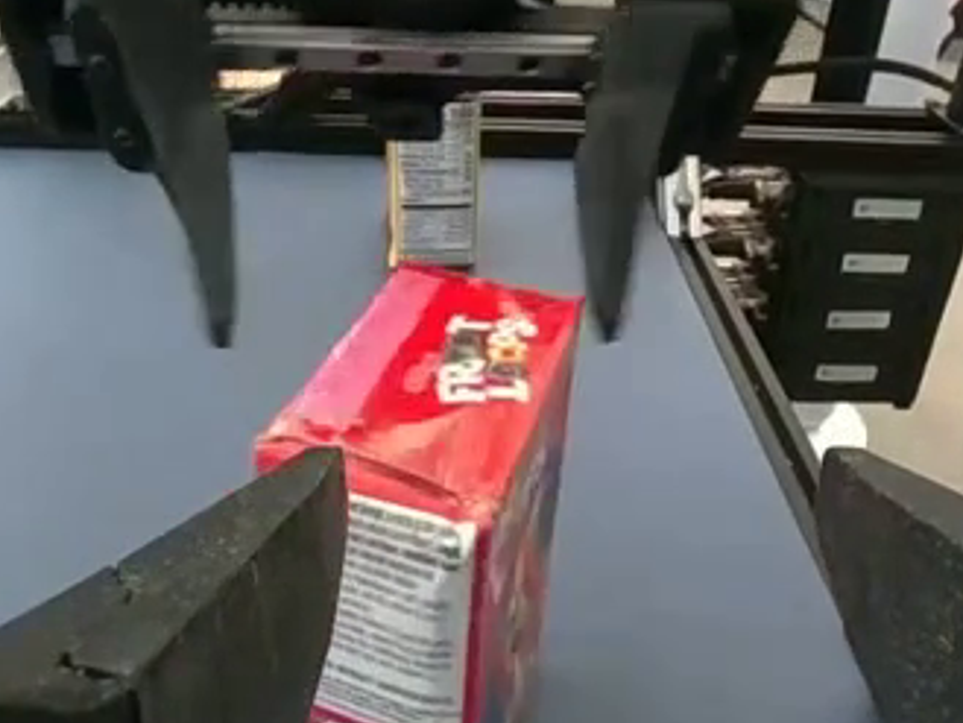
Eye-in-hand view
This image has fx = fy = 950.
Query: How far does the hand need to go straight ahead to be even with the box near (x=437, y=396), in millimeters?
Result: 58
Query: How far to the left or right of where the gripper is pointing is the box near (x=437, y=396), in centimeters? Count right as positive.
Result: -2
